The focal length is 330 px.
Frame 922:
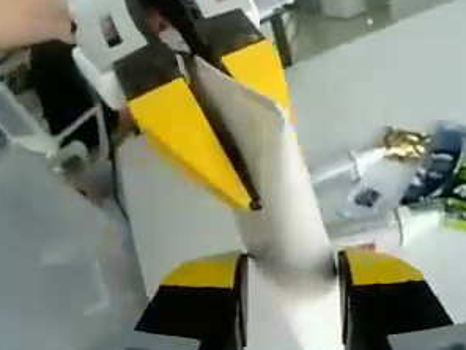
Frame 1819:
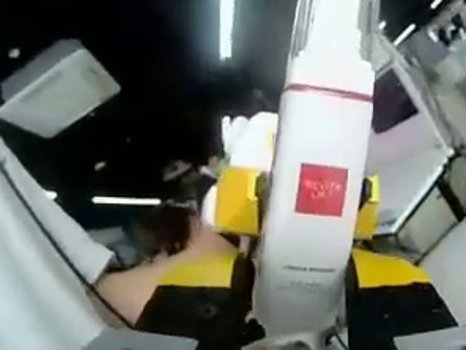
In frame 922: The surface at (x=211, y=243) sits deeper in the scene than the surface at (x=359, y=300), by twenty-six centimetres.
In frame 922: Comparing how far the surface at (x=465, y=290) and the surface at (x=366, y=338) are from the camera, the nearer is the surface at (x=366, y=338).
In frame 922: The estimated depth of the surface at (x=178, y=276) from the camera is ten centimetres.
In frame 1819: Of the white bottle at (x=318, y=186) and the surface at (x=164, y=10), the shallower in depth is the white bottle at (x=318, y=186).
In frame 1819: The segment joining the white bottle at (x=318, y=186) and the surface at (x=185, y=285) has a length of five centimetres.
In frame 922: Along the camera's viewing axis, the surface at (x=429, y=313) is seven centimetres out.
